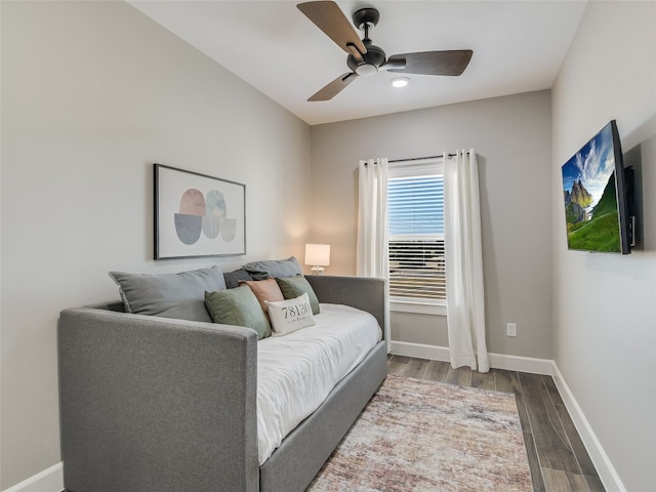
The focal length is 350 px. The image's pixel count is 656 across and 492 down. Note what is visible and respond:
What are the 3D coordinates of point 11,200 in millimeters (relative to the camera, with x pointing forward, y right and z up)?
(1551, -1408, 203)

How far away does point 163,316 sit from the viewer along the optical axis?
1.81 metres

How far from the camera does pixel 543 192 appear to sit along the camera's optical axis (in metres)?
3.19

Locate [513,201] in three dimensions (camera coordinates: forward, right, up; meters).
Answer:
(3.30, 1.75, 0.42)

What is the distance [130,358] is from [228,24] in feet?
6.79

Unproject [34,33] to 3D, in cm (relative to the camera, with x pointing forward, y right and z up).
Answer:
(164, -138, 100)

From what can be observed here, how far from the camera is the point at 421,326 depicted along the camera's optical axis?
12.1 ft

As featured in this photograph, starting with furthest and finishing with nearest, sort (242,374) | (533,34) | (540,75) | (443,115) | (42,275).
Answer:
(443,115)
(540,75)
(533,34)
(42,275)
(242,374)

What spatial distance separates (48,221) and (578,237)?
9.14ft

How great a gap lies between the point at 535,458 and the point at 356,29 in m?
2.80

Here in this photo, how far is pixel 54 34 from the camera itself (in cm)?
172

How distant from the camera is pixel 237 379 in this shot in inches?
48.8

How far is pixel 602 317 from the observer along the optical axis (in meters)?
1.85

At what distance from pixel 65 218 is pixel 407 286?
3020mm

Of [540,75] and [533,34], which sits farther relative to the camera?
[540,75]

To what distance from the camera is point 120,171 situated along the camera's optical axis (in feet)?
6.67

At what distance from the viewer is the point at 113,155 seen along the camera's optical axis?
1.99m

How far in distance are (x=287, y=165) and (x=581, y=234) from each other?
2.72 metres

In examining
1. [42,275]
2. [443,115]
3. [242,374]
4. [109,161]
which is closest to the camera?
[242,374]

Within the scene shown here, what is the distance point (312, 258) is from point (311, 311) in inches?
50.7

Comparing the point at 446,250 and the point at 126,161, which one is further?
the point at 446,250

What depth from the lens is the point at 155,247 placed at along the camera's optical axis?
7.31 ft

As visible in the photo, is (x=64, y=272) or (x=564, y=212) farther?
(x=564, y=212)
